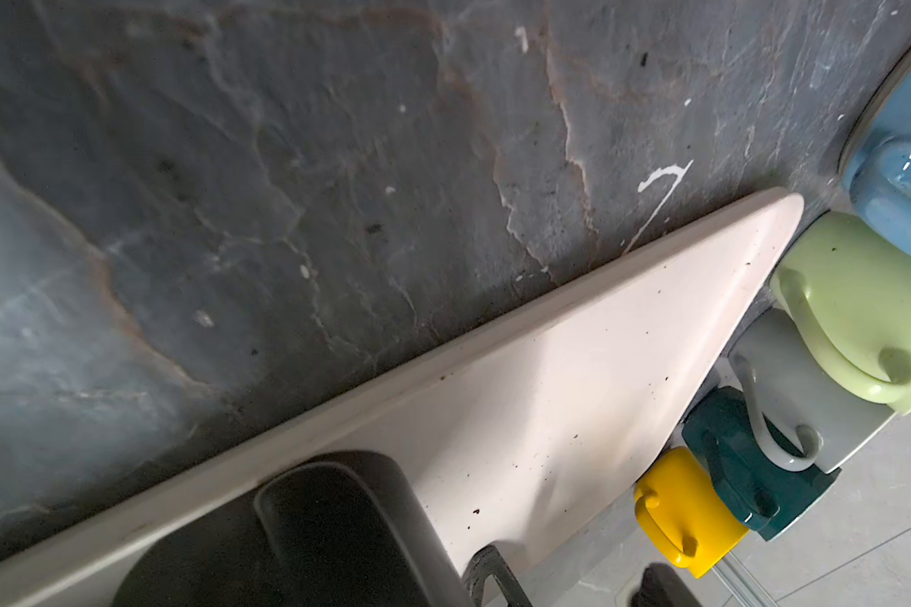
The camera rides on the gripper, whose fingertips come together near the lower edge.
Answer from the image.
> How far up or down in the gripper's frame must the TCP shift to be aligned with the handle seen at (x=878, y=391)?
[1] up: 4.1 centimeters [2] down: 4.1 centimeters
[2]
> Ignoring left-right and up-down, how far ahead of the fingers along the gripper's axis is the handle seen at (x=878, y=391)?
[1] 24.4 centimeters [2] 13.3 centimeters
[2]
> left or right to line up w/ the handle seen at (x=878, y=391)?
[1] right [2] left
[1]
